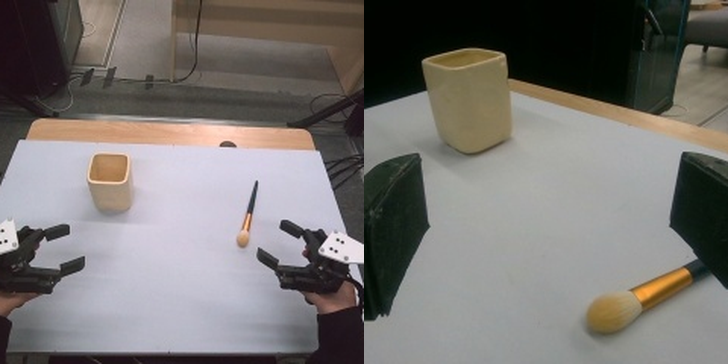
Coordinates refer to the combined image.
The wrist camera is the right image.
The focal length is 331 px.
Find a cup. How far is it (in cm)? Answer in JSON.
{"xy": [469, 97], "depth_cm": 37.5}
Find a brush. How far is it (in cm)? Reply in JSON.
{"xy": [643, 296], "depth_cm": 21.5}
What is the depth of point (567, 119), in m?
0.500
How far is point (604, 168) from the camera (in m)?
0.372
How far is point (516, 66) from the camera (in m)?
1.437
